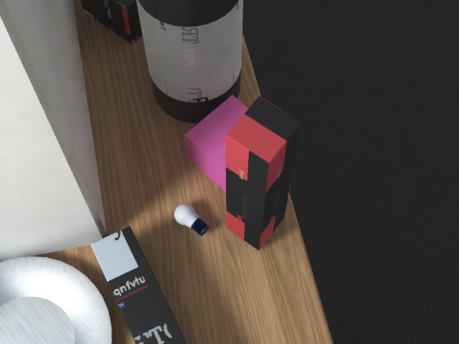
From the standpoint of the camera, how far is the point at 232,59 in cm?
64.1

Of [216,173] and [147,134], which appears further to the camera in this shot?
[147,134]

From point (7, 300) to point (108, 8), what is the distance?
0.295m

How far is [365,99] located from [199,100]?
2.733 feet

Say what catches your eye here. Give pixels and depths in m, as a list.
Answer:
- box (259, 170): 0.509 m

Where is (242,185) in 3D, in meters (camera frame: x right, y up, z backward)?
(0.010, -0.011, -0.553)

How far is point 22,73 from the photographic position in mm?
404

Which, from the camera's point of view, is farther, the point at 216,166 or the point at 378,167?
the point at 378,167

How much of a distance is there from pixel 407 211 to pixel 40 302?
868mm

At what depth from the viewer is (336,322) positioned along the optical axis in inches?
49.45

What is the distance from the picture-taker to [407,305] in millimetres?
1269

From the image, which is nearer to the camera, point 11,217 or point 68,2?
point 11,217

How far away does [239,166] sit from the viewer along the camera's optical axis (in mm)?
526

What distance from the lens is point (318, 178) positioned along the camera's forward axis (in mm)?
1372

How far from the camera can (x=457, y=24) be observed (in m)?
1.523

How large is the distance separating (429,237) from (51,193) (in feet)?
3.044

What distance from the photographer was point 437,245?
1.316 m

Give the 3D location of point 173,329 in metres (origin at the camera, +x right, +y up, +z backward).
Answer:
(-0.045, -0.125, -0.578)
